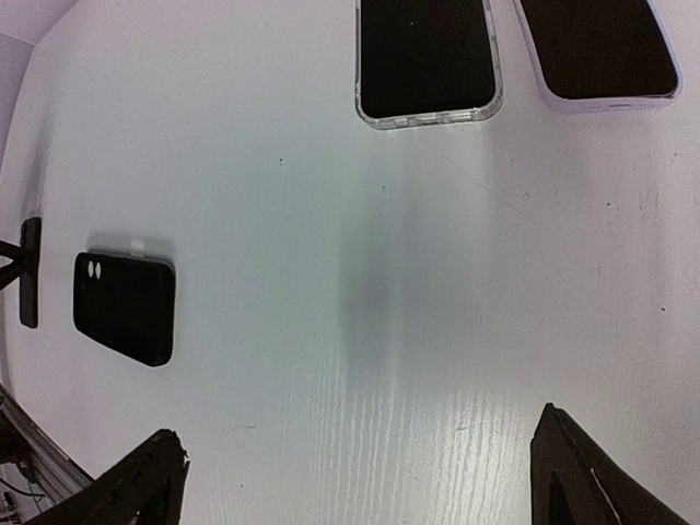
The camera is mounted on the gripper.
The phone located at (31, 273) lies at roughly thirty-eight centimetres from the camera.
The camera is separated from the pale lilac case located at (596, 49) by thirteen centimetres.
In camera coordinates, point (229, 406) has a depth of twenty-two centimetres.
